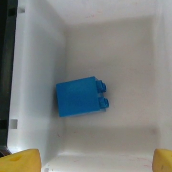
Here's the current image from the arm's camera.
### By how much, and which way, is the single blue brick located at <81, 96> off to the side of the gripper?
I'd say 0.013 metres to the left.

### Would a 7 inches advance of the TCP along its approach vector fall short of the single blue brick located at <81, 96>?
Nope.

